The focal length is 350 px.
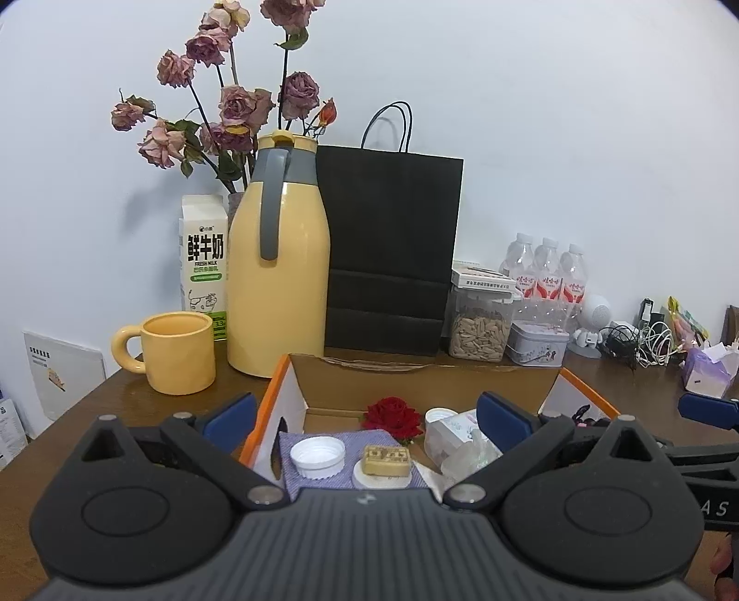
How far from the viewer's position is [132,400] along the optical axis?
328 millimetres

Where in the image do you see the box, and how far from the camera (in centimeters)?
[430,384], 36.5 centimeters

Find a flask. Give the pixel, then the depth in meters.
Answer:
(280, 278), 0.400 meters

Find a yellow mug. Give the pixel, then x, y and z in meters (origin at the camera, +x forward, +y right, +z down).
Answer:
[178,354], at (0.347, -0.213, 0.051)

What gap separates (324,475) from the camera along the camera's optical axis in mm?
224

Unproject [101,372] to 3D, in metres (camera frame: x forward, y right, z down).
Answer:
(0.721, -0.719, 0.172)

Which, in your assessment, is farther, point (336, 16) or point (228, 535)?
point (336, 16)

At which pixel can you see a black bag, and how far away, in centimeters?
[390, 250], 53.8 centimeters

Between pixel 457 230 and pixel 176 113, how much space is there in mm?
643

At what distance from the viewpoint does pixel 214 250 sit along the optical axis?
48.7 cm

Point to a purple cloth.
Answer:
(356,441)

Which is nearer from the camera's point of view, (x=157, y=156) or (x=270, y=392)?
(x=270, y=392)

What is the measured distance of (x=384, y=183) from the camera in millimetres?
517

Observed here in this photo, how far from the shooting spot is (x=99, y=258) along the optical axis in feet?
2.125

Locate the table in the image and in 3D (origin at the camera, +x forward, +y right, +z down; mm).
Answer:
(146, 404), at (327, -253, 109)

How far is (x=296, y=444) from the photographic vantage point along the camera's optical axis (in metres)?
0.250

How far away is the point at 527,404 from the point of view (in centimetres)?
38.2

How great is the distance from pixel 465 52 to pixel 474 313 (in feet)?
1.717

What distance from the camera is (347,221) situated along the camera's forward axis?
53.5 centimetres

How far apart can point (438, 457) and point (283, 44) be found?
49.5 cm

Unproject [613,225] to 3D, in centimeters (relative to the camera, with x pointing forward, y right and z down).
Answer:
(62.0, 55.7, -18.8)

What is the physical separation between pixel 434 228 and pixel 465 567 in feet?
1.699
